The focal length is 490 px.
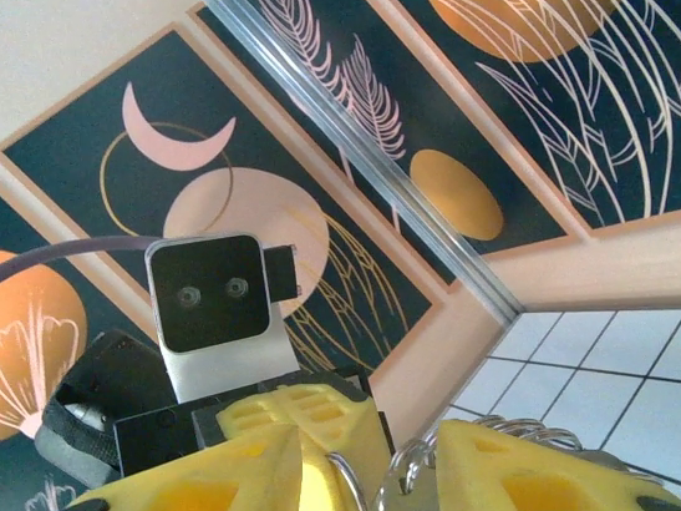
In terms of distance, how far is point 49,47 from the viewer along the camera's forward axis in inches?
28.50

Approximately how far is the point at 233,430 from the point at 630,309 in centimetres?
62.9

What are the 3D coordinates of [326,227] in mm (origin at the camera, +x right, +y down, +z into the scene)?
(-22, -45, 807)

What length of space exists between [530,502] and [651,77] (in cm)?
45.3

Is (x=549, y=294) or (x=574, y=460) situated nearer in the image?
(x=574, y=460)

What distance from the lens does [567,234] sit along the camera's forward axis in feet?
2.066

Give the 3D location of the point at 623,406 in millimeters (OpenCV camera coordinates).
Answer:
(292, 156, 491)

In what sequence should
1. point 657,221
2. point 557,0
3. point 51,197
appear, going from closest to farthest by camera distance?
point 557,0 < point 657,221 < point 51,197

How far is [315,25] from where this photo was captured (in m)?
0.699

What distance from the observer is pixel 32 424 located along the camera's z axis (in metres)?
0.663

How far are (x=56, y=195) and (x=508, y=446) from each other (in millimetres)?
769

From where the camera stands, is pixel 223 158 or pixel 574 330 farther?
pixel 223 158

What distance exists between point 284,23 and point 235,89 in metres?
0.126

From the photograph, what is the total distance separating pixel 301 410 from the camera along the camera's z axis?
0.153m

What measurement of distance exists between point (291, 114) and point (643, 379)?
621 mm

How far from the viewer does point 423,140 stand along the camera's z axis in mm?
710

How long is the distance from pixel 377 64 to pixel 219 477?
0.661 m

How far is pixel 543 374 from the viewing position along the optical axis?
2.089ft

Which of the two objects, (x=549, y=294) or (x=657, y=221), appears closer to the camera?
(x=657, y=221)

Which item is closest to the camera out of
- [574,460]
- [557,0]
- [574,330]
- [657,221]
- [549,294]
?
[574,460]

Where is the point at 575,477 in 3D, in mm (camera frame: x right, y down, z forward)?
(33, 31, 66)

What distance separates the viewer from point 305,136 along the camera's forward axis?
0.815 metres

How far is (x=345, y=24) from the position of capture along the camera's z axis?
2.130ft
